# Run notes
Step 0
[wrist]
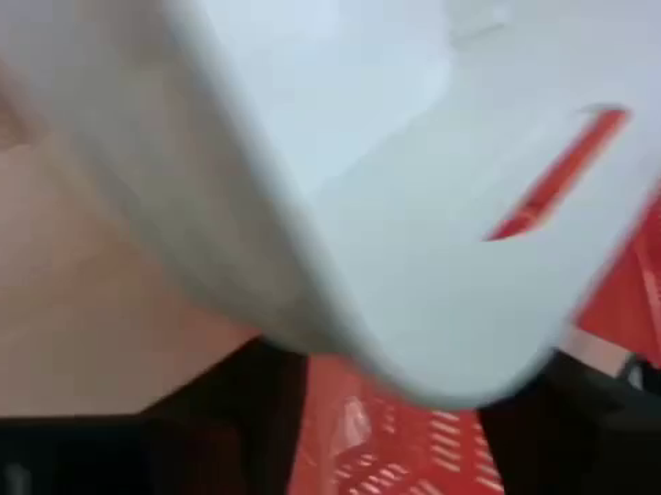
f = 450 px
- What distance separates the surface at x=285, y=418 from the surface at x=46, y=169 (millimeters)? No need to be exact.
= 101
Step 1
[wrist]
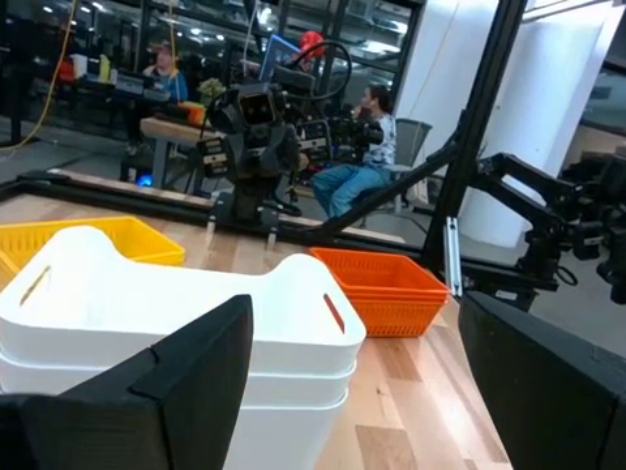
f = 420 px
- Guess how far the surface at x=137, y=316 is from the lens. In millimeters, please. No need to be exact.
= 327
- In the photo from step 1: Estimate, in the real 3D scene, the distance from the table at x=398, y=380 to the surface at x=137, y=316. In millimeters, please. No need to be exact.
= 271
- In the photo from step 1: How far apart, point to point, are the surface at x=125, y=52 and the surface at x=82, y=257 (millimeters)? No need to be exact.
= 4175
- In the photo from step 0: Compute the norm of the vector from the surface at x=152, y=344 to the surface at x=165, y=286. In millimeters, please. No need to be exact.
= 20
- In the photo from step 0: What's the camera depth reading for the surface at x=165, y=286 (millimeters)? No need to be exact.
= 151
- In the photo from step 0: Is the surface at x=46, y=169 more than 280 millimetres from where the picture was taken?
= No.
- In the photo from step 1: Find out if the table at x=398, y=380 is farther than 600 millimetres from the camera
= No.
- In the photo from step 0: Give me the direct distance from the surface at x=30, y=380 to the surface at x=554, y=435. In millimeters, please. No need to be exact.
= 135
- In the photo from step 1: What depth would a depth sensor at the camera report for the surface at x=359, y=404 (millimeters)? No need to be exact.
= 393
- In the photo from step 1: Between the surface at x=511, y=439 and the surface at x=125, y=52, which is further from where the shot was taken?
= surface at x=125, y=52
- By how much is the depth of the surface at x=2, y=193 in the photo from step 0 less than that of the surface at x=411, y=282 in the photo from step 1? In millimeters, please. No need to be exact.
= 497
